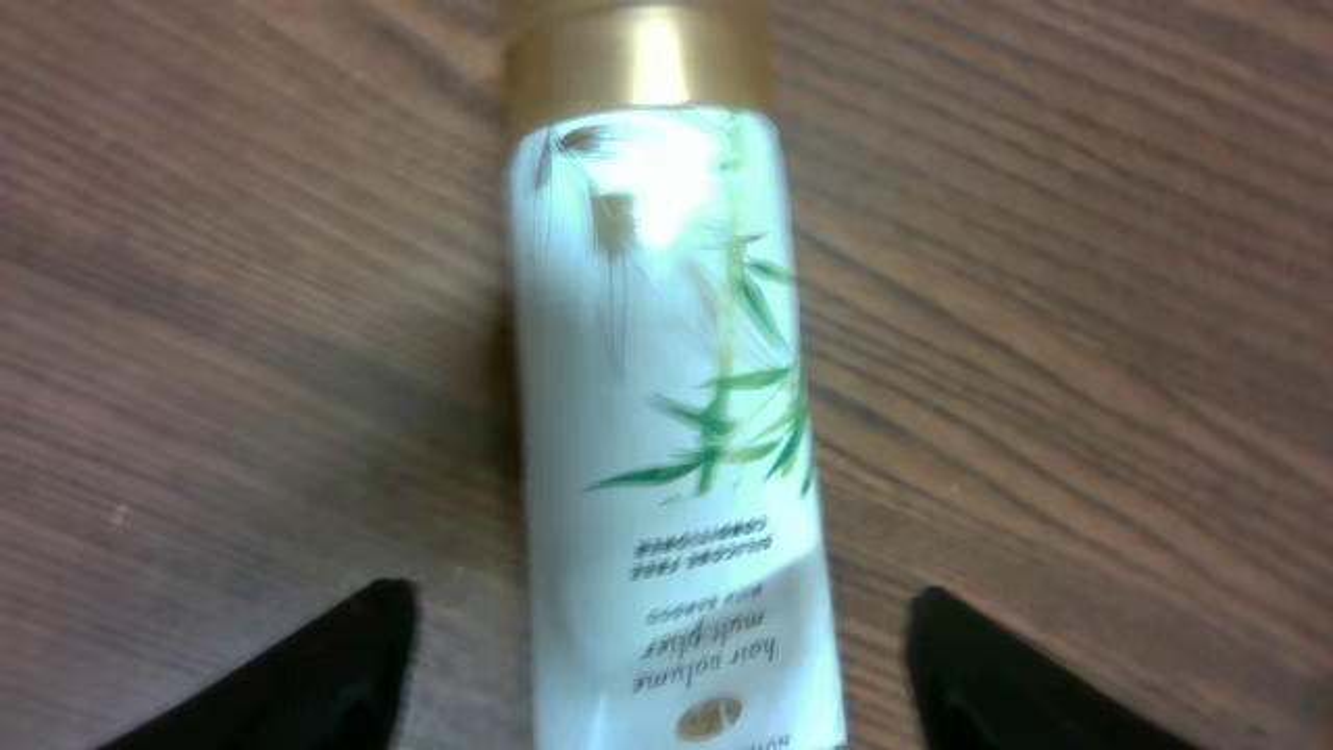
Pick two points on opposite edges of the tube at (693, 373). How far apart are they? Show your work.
True span ≈ 4.8 cm
Opposite edges: (522, 382), (801, 368)
Span in the image = √((801 − 522)² + (382 − 368)²) = 279 px
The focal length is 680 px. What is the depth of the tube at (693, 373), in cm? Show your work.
Depth = focal length × true span / span in the image = 680 × 4.8 / 279 = 11.7 cm
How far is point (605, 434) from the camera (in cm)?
10.7
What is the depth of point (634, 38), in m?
0.110
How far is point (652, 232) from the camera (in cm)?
10.7
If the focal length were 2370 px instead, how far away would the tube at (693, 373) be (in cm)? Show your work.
Depth = focal length × true span / span in the image = 2370 × 4.8 / 279 = 40.8 cm
